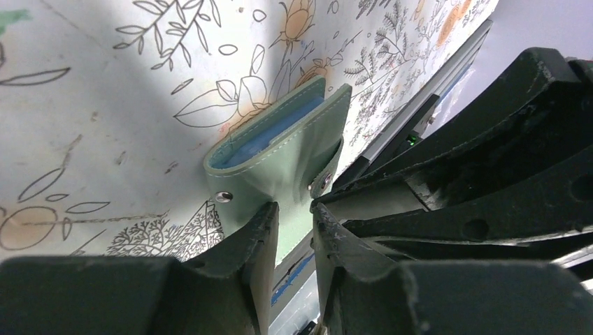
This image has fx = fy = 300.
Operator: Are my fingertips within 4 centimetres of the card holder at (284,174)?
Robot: Yep
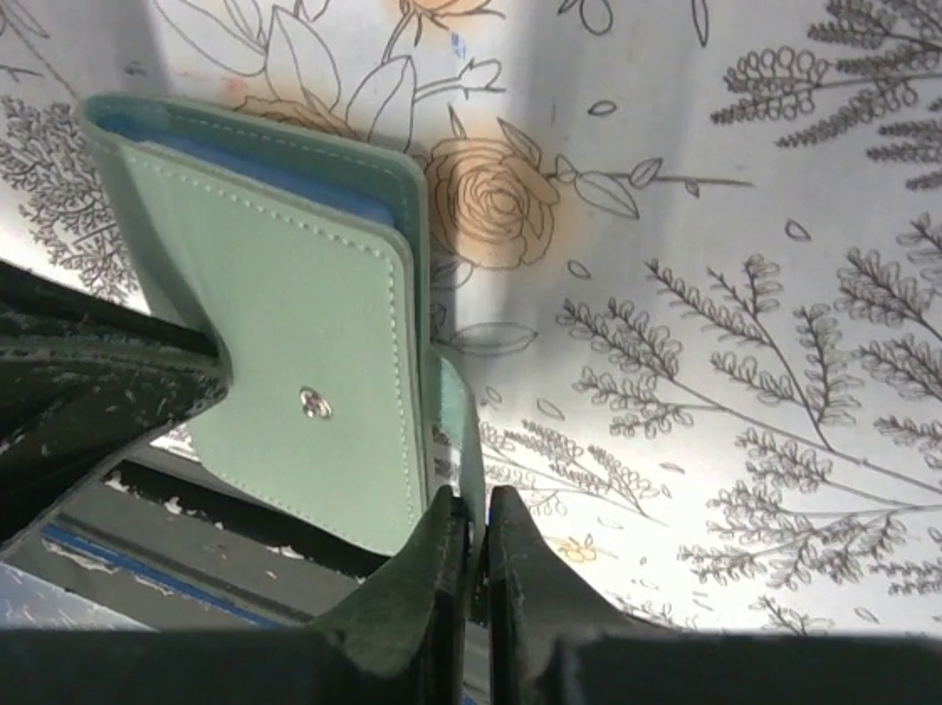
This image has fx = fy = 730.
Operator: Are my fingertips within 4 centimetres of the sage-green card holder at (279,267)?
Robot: Nope
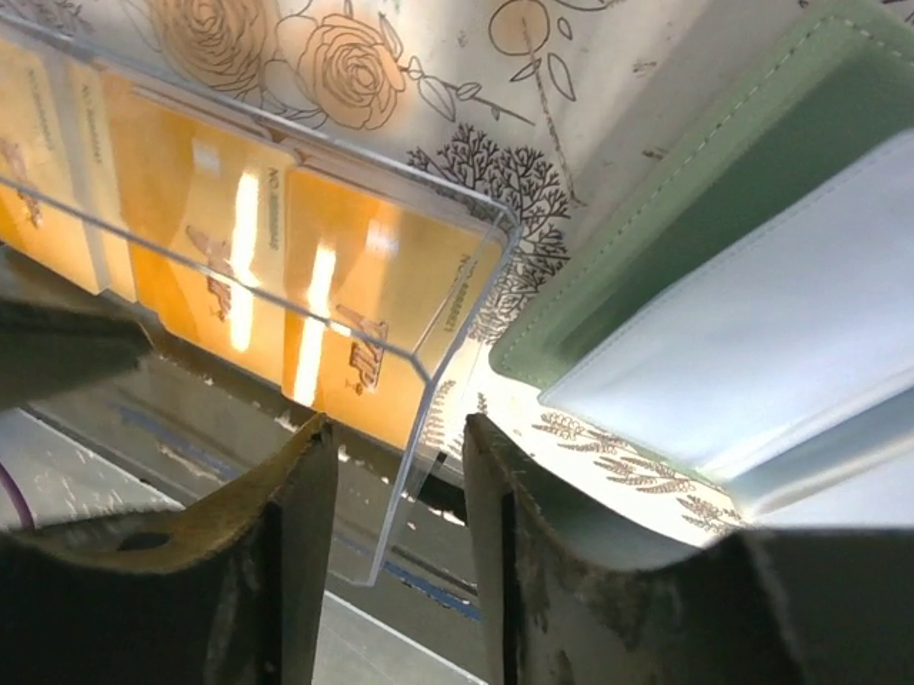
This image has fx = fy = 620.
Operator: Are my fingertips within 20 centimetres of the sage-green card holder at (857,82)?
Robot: Yep
